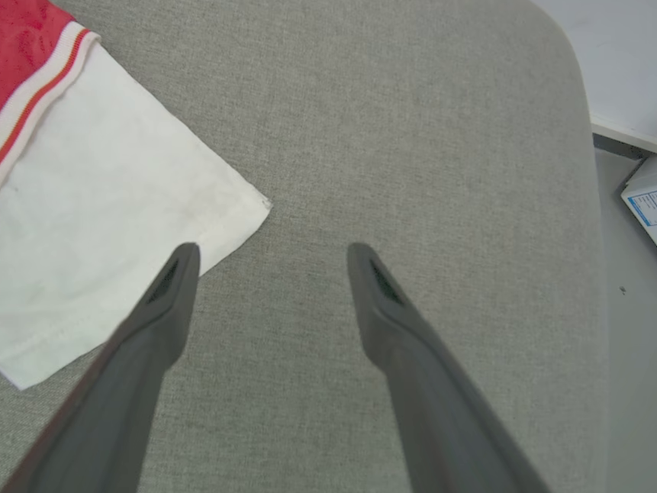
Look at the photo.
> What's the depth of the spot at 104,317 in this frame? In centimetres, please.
Around 15.3cm.
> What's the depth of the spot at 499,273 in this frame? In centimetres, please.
Around 24.3cm.
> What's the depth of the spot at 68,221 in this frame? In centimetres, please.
Around 15.4cm.
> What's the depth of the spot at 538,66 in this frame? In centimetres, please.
Around 30.6cm.
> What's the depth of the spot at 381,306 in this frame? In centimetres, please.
Around 8.7cm.
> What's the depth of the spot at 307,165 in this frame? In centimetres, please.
Around 20.5cm.
